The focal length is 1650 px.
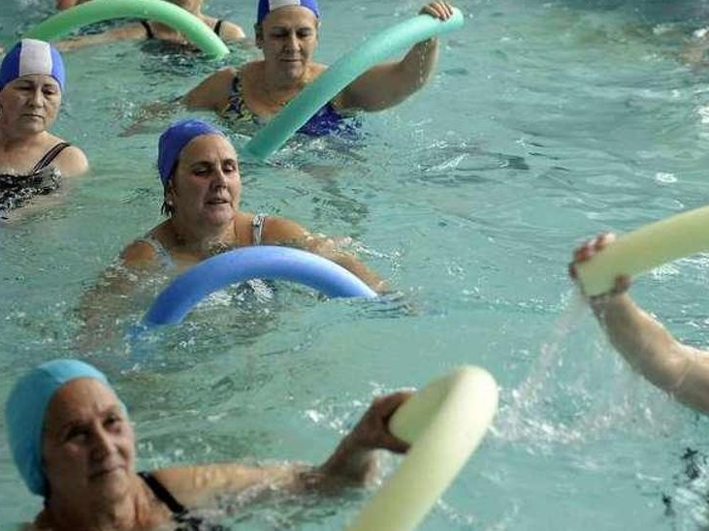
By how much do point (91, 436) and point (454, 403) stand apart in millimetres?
1295

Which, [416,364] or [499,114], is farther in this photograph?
[499,114]

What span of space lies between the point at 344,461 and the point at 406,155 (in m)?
5.54

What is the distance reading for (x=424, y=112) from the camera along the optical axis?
11.5 m

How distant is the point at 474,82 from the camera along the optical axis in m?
12.4

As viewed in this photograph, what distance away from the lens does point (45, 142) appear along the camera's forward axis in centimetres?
954

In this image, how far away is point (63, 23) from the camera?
38.1ft

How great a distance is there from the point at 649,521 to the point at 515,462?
634 millimetres

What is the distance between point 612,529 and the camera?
591cm

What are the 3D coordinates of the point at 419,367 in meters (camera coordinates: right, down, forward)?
(0.28, 0.45, 7.20)

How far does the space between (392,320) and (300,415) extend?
3.25 ft

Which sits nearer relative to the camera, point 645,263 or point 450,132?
point 645,263

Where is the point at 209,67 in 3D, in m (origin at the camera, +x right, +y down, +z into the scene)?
(-1.10, -1.51, 12.66)

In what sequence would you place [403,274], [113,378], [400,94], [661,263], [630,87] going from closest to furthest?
[661,263] → [113,378] → [403,274] → [400,94] → [630,87]

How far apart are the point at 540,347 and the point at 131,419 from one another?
1.92 meters

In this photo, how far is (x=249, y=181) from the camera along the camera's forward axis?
32.0ft

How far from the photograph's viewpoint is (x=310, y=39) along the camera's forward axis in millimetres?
10108

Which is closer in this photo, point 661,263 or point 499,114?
point 661,263

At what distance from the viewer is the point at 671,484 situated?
19.8ft

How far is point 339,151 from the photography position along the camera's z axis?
33.4 ft

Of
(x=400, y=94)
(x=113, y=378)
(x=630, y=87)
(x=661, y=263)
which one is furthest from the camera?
(x=630, y=87)

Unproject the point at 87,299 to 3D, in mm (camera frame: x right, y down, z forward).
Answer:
(-1226, 158, 7665)

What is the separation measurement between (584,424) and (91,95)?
21.3 feet
